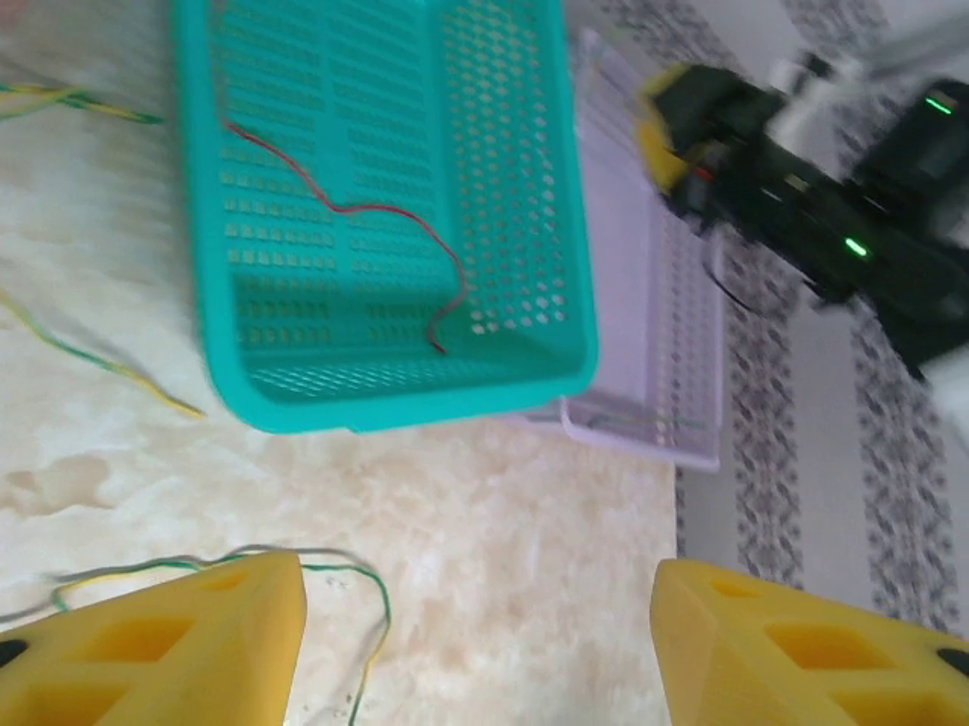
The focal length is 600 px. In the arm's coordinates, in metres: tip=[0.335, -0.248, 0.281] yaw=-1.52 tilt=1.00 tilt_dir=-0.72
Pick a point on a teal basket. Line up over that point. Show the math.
Teal basket: pixel (426, 106)
Where the gripper would land: (60, 515)
Error right in the picture ≈ 0.196 m
Error up in the picture ≈ 0.296 m
Picture right, in the arm's axes = (cos(yaw), sin(yaw)) = (cos(-1.52), sin(-1.52)) = (0.051, -0.999)
Picture up, in the arm's axes = (-sin(yaw), cos(yaw)) = (0.999, 0.051)
Move = error right · picture right + error up · picture up = 0.196 · (0.051, -0.999) + 0.296 · (0.999, 0.051) = (0.306, -0.181) m
Goal = tip + move = (0.335, -0.248) + (0.306, -0.181) = (0.641, -0.429) m
Length of the move = √(0.306² + (-0.181)²) = 0.356 m
Lined up before the move (within 0.02 m)? 0.356 ≥ 0.02, so no
